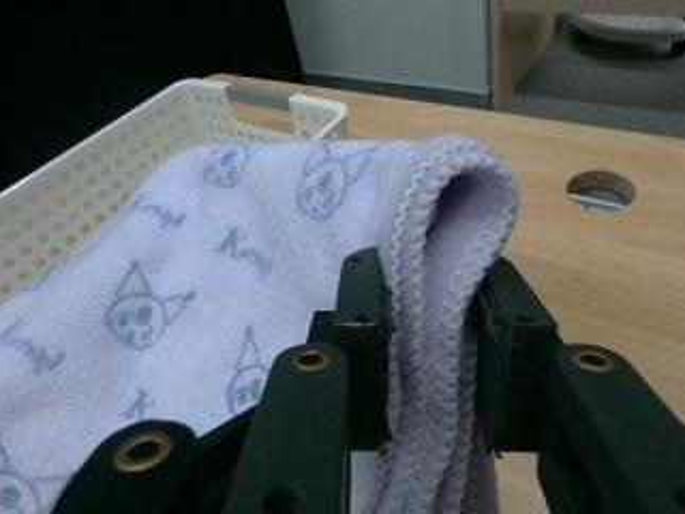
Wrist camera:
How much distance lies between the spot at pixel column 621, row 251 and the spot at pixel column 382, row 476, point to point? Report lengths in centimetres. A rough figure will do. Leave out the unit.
28
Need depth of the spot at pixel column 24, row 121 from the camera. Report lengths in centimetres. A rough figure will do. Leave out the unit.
105
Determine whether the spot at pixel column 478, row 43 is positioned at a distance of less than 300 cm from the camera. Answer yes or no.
Yes
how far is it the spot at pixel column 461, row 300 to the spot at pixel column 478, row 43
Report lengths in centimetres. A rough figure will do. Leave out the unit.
145
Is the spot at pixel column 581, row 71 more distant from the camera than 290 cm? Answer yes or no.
No
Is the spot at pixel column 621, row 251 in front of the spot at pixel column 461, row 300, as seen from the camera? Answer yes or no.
No
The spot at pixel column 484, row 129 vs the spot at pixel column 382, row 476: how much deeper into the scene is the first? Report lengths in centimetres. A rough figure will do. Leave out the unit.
34
